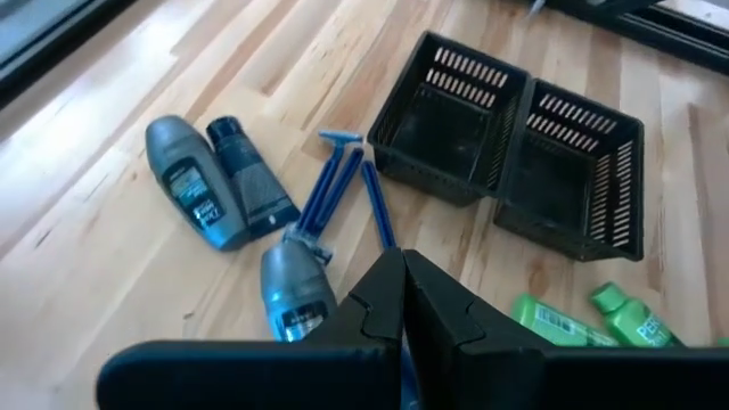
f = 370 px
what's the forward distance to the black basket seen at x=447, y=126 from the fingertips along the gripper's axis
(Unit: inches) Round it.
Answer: Roughly 11 inches.
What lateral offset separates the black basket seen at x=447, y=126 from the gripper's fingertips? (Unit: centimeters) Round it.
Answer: About 7 centimeters to the right, I think.
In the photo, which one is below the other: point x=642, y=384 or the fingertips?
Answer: Point x=642, y=384 appears below the fingertips in the photo.
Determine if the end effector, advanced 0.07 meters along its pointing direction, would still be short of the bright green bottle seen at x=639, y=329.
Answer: yes
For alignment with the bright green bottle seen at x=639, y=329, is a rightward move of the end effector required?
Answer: yes
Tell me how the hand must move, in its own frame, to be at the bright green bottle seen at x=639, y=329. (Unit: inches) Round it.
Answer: It's 8 inches to the right, 5 inches down and 5 inches forward in the gripper's frame.
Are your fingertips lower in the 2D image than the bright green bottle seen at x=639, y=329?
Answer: No.
